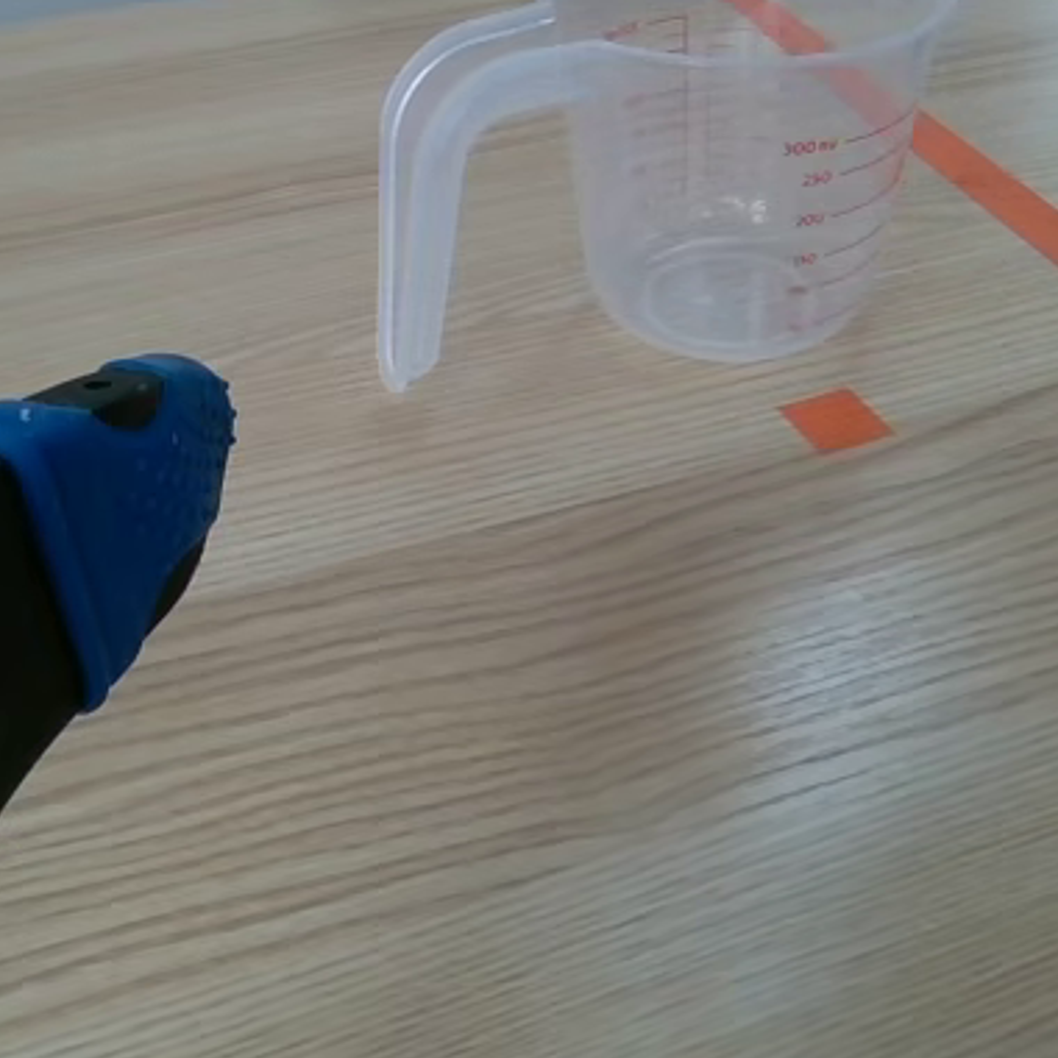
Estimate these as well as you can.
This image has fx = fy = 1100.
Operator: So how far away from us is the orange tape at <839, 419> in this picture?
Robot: 26.3 cm
